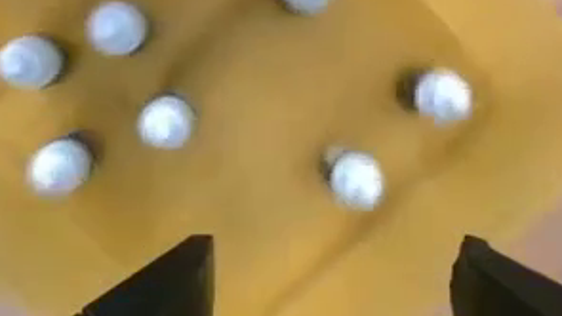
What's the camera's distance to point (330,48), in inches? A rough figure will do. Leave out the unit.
10

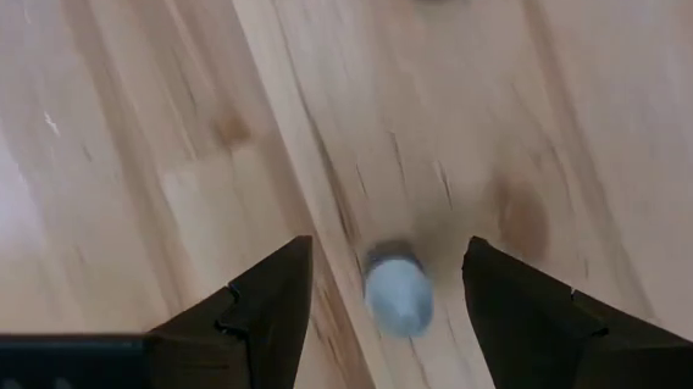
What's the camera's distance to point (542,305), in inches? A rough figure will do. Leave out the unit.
3

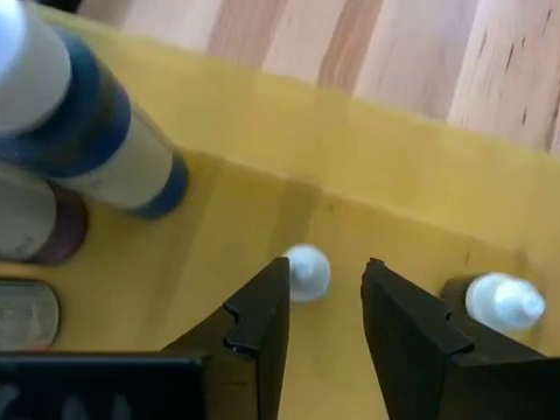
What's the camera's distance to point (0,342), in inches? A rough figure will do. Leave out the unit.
5

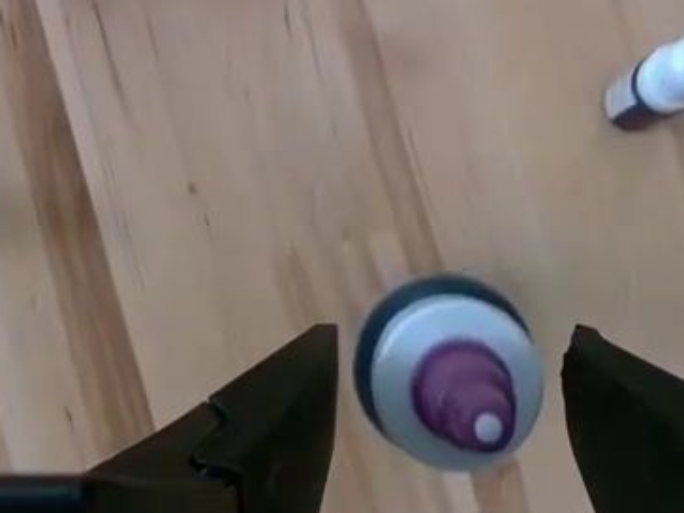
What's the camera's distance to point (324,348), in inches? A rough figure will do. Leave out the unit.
4

